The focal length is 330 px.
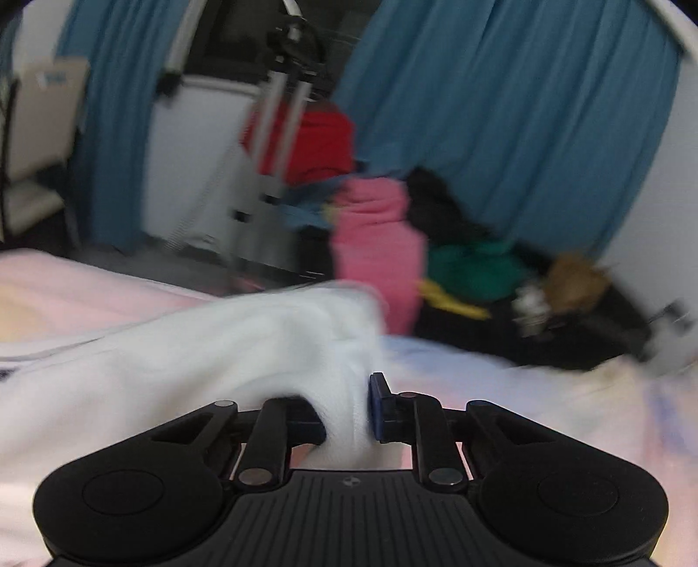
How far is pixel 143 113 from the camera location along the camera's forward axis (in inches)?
46.85

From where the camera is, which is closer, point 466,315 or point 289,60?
point 289,60

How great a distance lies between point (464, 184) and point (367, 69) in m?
0.720

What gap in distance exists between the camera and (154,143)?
4.481 feet

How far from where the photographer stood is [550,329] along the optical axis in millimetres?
1050

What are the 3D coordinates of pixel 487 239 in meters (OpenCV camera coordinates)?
(0.524, -0.233, 1.215)

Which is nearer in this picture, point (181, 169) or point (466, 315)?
point (466, 315)

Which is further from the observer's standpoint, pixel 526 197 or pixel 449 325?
pixel 526 197

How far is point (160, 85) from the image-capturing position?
1173 millimetres

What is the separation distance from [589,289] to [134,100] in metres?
2.437

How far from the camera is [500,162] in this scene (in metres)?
1.428

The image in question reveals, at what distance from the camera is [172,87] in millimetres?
1210

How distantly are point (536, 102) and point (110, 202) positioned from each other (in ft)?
7.386

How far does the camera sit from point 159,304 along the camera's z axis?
0.331 meters

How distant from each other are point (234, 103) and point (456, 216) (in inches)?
45.34

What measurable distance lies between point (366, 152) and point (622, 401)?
52.36 inches

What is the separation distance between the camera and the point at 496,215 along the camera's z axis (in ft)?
5.147

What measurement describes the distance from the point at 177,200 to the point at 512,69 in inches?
71.69

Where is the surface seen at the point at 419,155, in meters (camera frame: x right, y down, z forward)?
(0.300, -0.665, 1.409)

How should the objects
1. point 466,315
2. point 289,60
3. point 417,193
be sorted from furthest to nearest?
point 417,193
point 466,315
point 289,60

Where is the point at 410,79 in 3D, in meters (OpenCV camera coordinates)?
(0.244, -0.953, 1.193)

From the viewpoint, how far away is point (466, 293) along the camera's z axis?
1.053 metres

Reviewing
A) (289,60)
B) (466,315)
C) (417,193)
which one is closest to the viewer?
(289,60)
